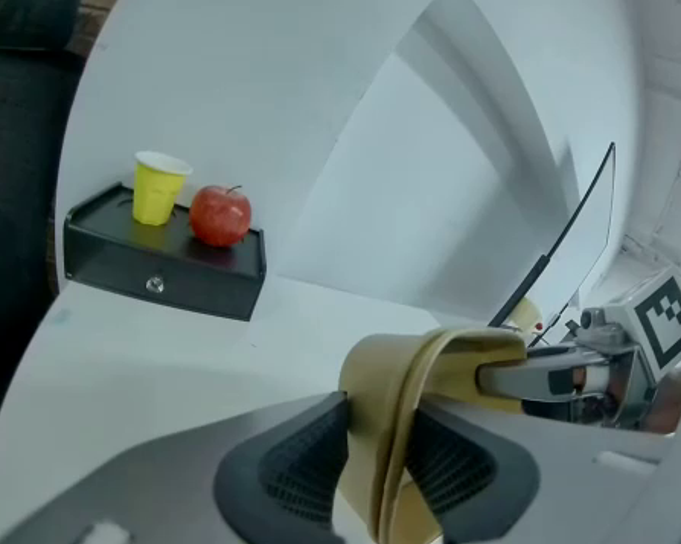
[request] What's the camera's distance to the surface at 428,241?
A. 214 centimetres B. 132 centimetres C. 349 centimetres D. 81 centimetres
[reply] D
[request] Is the separation between the surface at 552,233 and the camera under 50 centimetres?
A. No B. Yes
[reply] A
[request] what depth is the surface at 482,281 at
A. 270 centimetres B. 422 centimetres C. 110 centimetres D. 172 centimetres
[reply] C
[request] Can you measure the surface at 527,221 to the surface at 407,331?
A. 47 centimetres B. 227 centimetres C. 104 centimetres
[reply] C
